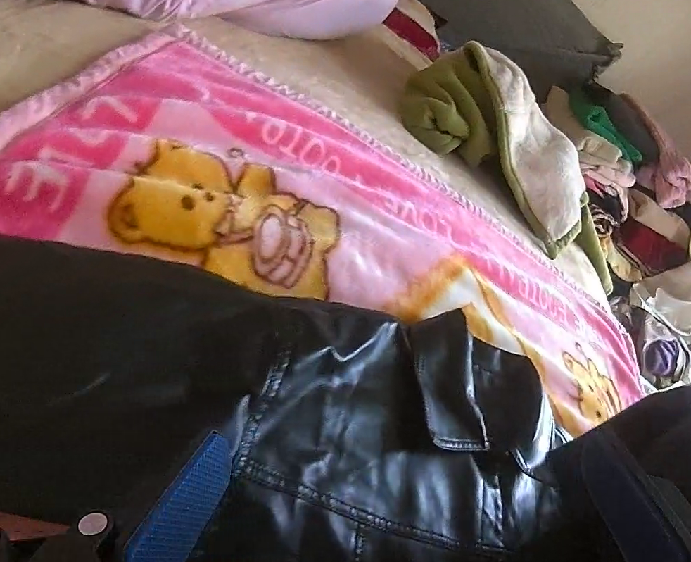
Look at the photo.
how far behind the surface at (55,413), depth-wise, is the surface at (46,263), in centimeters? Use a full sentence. The surface at (46,263) is more remote from the camera than the surface at (55,413) by 4.7 cm.
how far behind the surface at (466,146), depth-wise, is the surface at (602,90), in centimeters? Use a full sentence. The surface at (602,90) is more remote from the camera than the surface at (466,146) by 63.1 cm.
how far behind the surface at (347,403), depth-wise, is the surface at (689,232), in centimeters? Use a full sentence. The surface at (689,232) is more remote from the camera than the surface at (347,403) by 123.9 cm.
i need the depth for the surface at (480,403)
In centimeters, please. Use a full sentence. In this image, the depth of the surface at (480,403) is roughly 36.5 cm.
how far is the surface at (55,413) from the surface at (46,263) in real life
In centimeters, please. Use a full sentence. From the surface at (46,263) to the surface at (55,413) it is 9.4 cm.
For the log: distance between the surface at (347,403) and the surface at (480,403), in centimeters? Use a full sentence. distance from the surface at (347,403) to the surface at (480,403) is roughly 14.5 cm
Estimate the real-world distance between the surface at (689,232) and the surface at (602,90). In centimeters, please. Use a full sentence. Taking depth into account, the surface at (689,232) and the surface at (602,90) are 77.7 cm apart.
